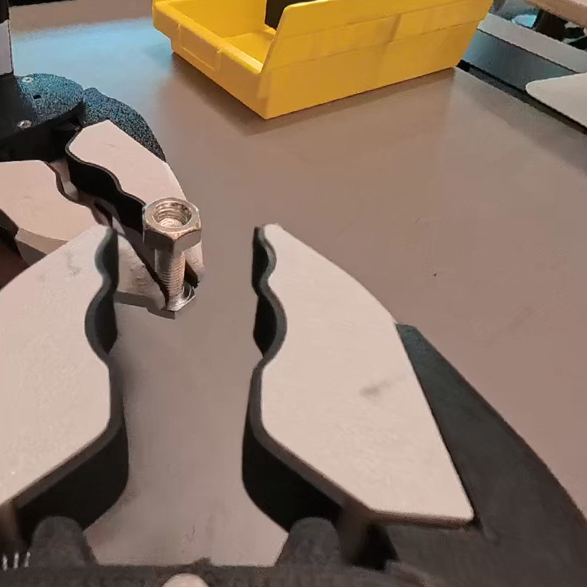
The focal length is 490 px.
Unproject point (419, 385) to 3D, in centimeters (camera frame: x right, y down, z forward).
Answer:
(1.8, 1.4, 8.8)

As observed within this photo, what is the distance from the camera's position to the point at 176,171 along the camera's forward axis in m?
0.383

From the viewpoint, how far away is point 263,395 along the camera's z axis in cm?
8.1

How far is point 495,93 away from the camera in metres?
0.559

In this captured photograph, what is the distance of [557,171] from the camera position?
1.514ft

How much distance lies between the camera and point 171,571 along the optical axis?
0.174 feet

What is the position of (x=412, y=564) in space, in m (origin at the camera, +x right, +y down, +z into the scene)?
(0.012, 0.031, 0.064)

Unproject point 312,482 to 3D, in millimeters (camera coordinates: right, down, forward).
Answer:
(1, 25, 70)

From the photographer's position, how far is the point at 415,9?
472mm

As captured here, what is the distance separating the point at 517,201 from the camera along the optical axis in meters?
0.423

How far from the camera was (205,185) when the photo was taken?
0.378 meters

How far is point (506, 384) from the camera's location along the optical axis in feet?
0.980
